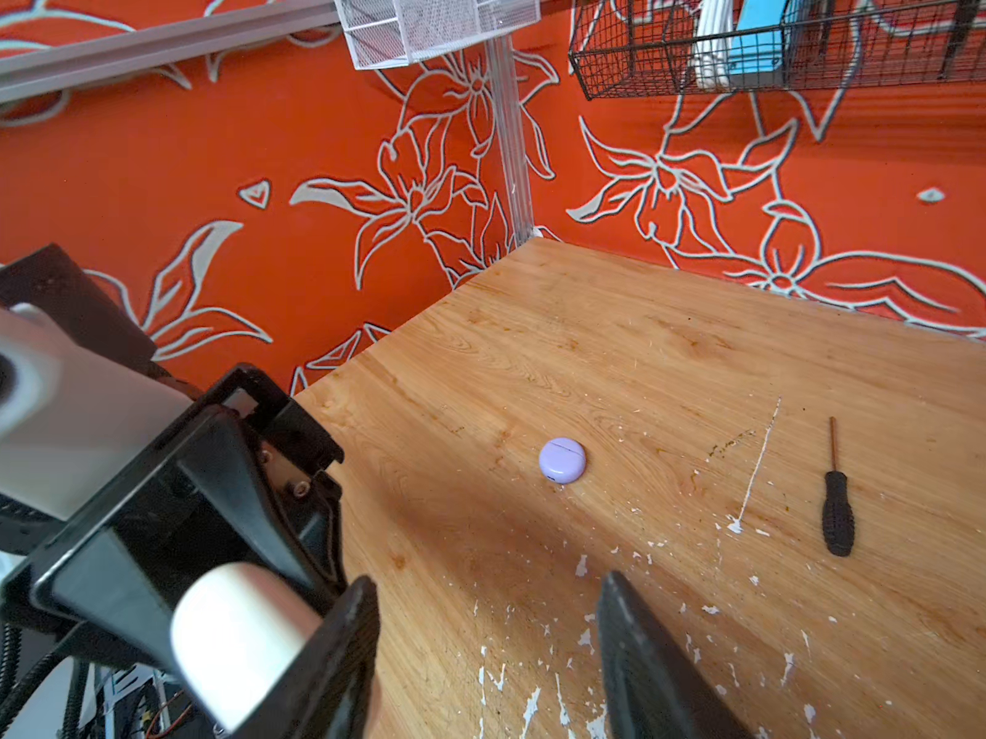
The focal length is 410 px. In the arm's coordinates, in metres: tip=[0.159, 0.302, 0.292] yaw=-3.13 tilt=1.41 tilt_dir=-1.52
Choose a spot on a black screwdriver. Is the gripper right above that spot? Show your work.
Black screwdriver: pixel (837, 512)
Going straight down, the gripper lands: below the image
Error right in the image ≈ 0.242 m
Error up in the image ≈ 0.160 m
Image right, in the arm's axes = (cos(yaw), sin(yaw)) = (cos(-3.13), sin(-3.13)) = (-1.000, -0.012)
Image up, in the arm's axes = (-sin(yaw), cos(yaw)) = (0.012, -1.000)
Move = error right · image right + error up · image up = 0.242 · (-1.000, -0.012) + 0.160 · (0.012, -1.000) = (-0.240, -0.163) m
Target = tip + move = (0.159, 0.302) + (-0.240, -0.163) = (-0.081, 0.139) m
Length of the move = √((-0.240)² + (-0.163)²) = 0.290 m
Lined up (within 0.02 m)? 0.290 ≥ 0.02, so no
